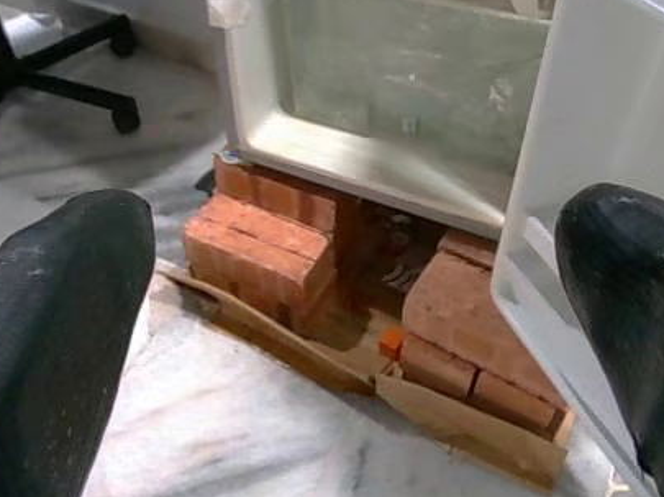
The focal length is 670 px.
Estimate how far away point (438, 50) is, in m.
0.784
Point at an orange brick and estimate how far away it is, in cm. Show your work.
Pixel: (427, 366)
Edges: (402, 353), (471, 387)
Size in pixels = sqrt((471 - 402)^2 + (387 - 353)^2) = 77 px
Real size: about 9.1 cm
Depth = focal length * real size / size in pixels = 670 * 9.1 / 77 = 79.2 cm
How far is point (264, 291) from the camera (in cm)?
92.5
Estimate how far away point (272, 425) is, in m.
0.862
